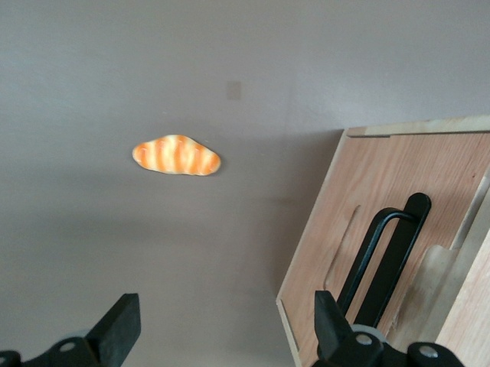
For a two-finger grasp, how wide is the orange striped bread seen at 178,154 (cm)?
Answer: ~6.2 centimetres
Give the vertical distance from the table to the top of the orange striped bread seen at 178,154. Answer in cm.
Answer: ~3.8 centimetres
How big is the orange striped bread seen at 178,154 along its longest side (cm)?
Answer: ~13.5 centimetres
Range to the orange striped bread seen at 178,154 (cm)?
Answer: ~46.1 centimetres
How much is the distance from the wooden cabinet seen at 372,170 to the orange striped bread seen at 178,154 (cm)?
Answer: ~28.0 centimetres
